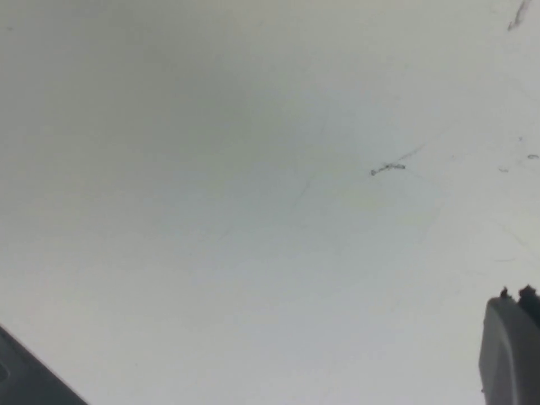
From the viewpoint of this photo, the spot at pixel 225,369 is 247 millimetres away.
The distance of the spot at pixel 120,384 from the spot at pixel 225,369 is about 58 millimetres.
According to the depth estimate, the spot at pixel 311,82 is 261 millimetres from the camera.
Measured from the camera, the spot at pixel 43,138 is 312 millimetres away.
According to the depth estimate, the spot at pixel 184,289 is 263 millimetres from the camera.
